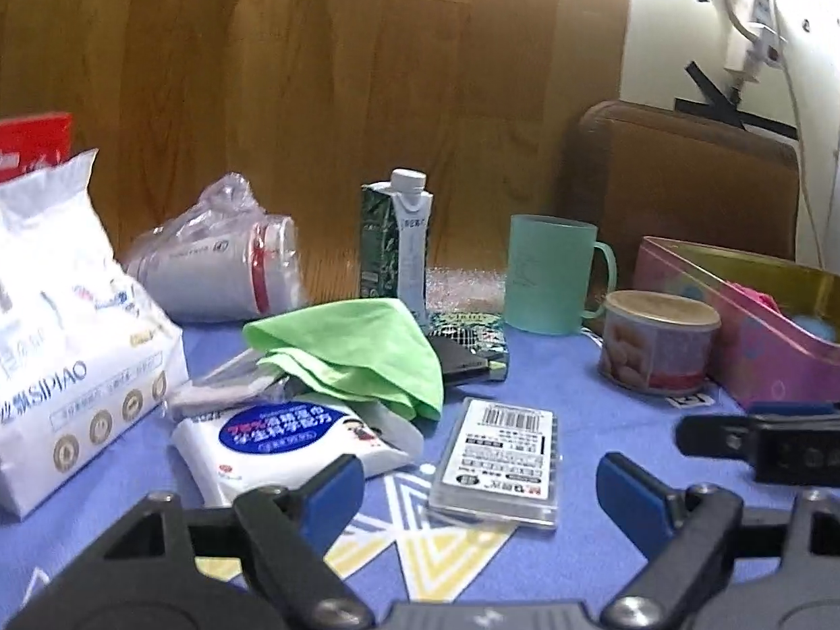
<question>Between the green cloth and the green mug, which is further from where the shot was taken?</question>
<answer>green mug</answer>
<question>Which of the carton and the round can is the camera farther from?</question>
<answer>carton</answer>
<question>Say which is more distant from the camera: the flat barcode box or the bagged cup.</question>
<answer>bagged cup</answer>
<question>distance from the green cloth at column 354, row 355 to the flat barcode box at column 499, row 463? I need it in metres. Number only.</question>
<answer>0.097</answer>
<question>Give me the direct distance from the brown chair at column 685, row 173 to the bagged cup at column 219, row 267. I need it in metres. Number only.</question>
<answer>0.482</answer>
